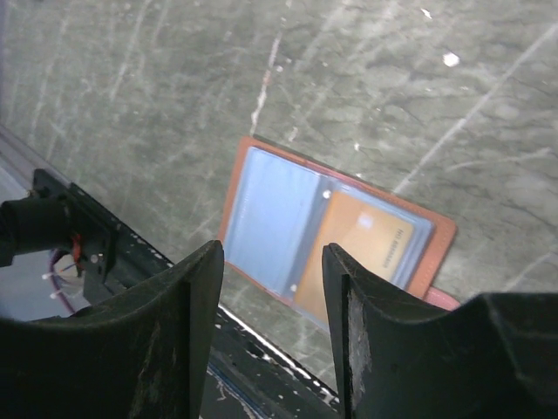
the spot at [536, 310] observed depth (mm):
33
depth gap the spot at [39, 175] vs the spot at [523, 177] (mm):
287
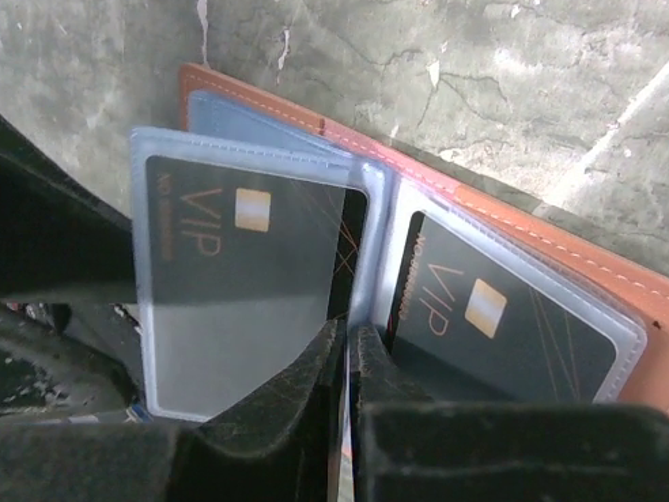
the spot at [257, 426] observed depth (mm):
78
depth gap the spot at [225, 400] vs the spot at [467, 367] (mm):
46
